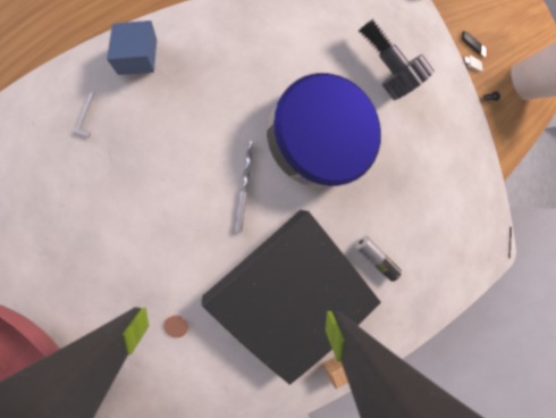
Question: What's the depth to the cube seen at (x=335, y=373)?
Answer: 22.9 centimetres

Question: which is deeper the can seen at (x=323, y=131) or the battery seen at (x=378, y=258)
Answer: the battery

Question: Would you say the hex key seen at (x=83, y=116) sits under 30 centimetres away from the camera?
Answer: yes

Question: How far away does the coin seen at (x=176, y=326) sit from the point where this was shot?
Answer: 21.7 centimetres

Question: Find the distance between the box seen at (x=289, y=297) and the camera.
Answer: 21.4 centimetres

Question: Can you tell how far pixel (x=16, y=326) is from the camera?
Answer: 13.6 centimetres

